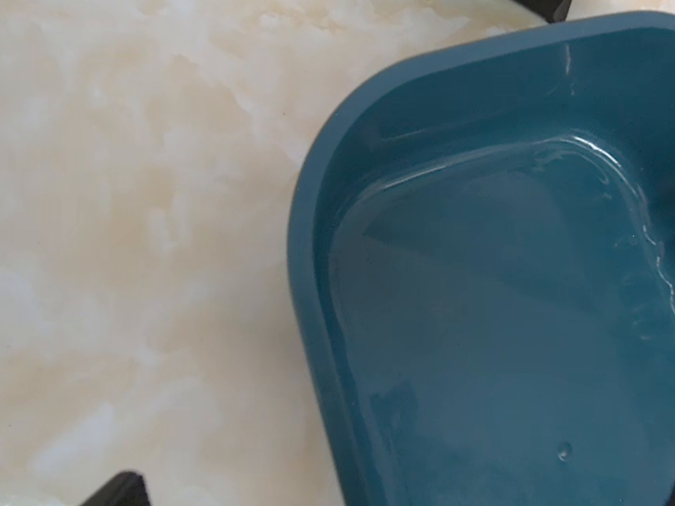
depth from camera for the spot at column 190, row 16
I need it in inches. 7.6 inches
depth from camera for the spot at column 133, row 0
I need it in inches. 7.5 inches
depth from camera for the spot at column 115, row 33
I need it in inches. 7.4 inches
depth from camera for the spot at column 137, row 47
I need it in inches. 7.5 inches
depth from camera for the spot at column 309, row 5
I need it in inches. 7.9 inches
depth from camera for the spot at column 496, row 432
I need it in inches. 7.2 inches
